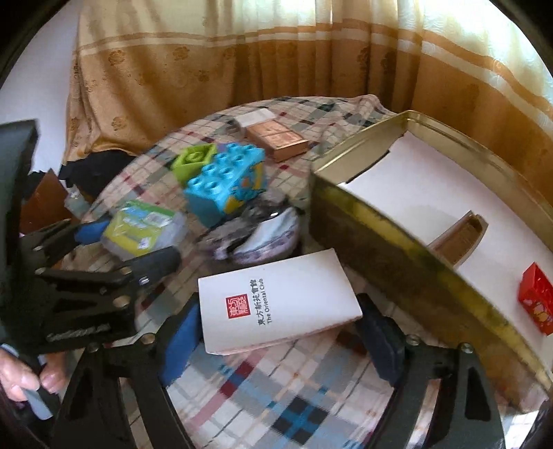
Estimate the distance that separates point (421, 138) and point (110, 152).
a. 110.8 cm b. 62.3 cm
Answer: a. 110.8 cm
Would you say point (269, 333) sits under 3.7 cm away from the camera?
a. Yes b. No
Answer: b. No
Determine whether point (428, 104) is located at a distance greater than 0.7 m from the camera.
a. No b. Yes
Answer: a. No
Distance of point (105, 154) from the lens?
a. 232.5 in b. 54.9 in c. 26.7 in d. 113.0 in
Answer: c. 26.7 in
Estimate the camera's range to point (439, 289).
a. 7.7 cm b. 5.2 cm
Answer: a. 7.7 cm
